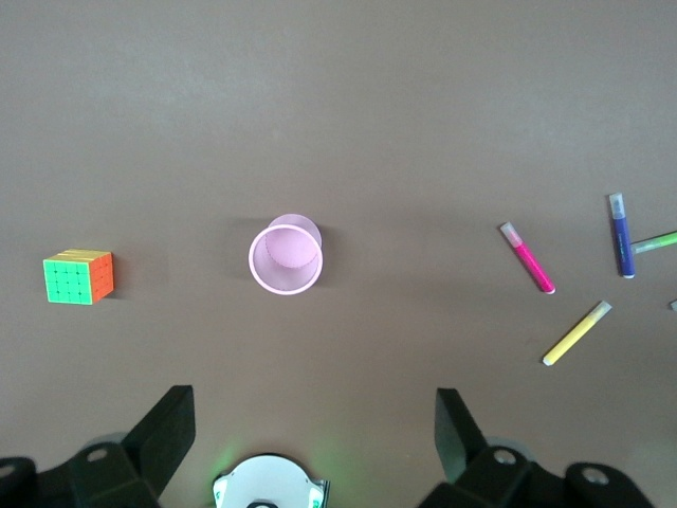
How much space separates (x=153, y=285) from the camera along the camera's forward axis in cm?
60.9

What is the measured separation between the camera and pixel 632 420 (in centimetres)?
68.5

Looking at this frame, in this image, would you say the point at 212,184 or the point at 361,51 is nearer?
the point at 361,51

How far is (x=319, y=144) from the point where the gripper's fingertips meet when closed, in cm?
45.1

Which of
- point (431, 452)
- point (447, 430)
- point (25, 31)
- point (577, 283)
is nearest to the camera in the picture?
point (447, 430)

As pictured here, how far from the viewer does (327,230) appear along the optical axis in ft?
1.937

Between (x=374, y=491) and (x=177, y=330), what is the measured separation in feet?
1.444

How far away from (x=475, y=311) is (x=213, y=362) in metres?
0.416

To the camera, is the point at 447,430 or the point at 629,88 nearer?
the point at 447,430

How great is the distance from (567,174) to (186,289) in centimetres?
57.6

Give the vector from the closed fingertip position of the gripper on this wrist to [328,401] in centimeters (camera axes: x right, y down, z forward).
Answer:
(-1.1, 17.0, 50.1)

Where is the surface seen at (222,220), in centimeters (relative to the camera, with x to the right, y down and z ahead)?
(-16.9, -5.4, 58.4)

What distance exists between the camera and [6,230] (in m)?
0.583

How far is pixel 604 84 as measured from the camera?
54.2 cm

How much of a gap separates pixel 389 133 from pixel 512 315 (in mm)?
334

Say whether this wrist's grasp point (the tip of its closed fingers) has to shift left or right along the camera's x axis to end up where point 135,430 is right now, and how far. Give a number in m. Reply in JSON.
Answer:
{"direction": "left", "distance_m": 0.049}

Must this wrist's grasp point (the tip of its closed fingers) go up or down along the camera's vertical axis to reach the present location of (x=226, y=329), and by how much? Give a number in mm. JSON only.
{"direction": "down", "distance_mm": 47}

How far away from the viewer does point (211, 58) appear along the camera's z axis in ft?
1.730

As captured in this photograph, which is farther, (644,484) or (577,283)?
(644,484)

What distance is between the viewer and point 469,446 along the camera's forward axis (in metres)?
0.115

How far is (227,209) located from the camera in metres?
0.580

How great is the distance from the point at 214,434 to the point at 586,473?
0.686 meters

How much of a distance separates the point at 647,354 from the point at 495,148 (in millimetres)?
423

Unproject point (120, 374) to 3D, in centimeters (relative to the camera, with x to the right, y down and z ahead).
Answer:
(-35.2, 18.4, 64.7)

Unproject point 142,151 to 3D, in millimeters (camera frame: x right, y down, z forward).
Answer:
(-272, -146, 557)

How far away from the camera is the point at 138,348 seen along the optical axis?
63.6cm

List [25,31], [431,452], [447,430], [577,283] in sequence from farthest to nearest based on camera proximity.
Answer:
1. [431,452]
2. [577,283]
3. [25,31]
4. [447,430]
